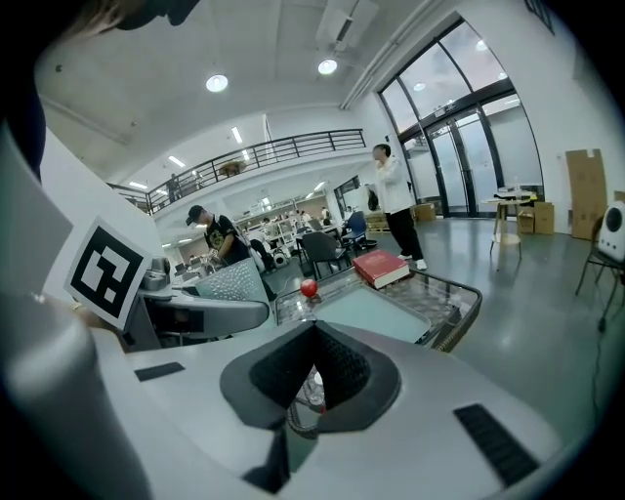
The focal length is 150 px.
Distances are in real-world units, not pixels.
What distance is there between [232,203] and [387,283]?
462.8cm

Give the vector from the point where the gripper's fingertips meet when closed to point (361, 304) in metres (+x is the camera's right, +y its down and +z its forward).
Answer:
(0.179, 0.142, 0.390)

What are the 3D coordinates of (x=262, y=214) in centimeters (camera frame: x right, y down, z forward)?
(-158.2, -108.7, 434.9)

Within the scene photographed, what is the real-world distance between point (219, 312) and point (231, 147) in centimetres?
543.4

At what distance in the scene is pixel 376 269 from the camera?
0.607 m

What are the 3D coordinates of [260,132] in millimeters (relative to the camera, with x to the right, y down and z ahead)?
(-1685, -3711, 3802)

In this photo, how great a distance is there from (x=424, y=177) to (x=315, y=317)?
4.827m

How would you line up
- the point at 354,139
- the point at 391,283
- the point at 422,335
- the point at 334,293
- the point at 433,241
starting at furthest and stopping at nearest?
the point at 354,139, the point at 433,241, the point at 334,293, the point at 391,283, the point at 422,335

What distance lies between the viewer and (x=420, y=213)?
3573 millimetres

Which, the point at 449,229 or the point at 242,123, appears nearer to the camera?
the point at 449,229

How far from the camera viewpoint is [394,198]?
1.677 m

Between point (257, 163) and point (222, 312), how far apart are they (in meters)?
4.700

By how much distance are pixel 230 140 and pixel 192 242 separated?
376.6 cm

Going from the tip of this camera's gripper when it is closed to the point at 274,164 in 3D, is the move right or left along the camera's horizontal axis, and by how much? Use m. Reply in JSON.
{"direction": "left", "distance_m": 1.066}

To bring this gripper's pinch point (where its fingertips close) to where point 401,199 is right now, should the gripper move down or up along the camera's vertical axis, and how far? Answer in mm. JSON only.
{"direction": "up", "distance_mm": 674}

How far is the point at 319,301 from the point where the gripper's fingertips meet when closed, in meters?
0.541

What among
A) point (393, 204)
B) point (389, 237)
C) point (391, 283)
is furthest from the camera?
point (389, 237)

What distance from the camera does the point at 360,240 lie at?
9.996 feet

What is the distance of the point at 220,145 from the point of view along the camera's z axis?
3617 mm

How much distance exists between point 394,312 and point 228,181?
4529mm

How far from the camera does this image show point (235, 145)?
12.237 ft

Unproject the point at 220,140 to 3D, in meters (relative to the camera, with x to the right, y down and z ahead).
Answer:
(-2.941, -3.454, 3.565)

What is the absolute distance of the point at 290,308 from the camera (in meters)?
0.628

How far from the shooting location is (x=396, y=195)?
1.644 m

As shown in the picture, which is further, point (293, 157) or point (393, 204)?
point (293, 157)

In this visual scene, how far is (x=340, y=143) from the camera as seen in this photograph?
421.1 cm

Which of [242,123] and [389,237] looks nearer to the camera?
[389,237]
